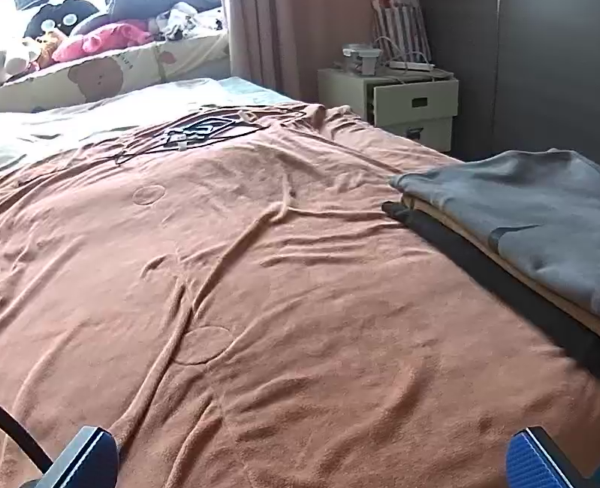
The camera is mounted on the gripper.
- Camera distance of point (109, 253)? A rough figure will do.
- 20 inches
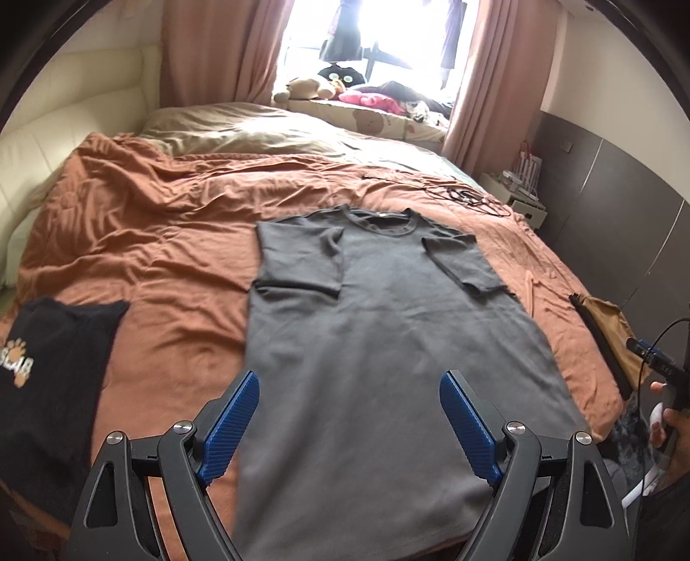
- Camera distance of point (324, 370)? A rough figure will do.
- 12 inches
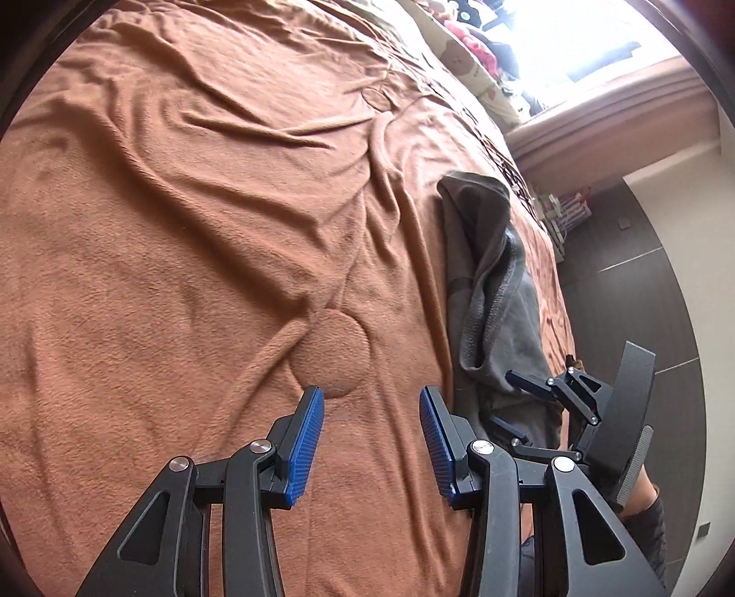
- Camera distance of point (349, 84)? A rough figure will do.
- 12 inches
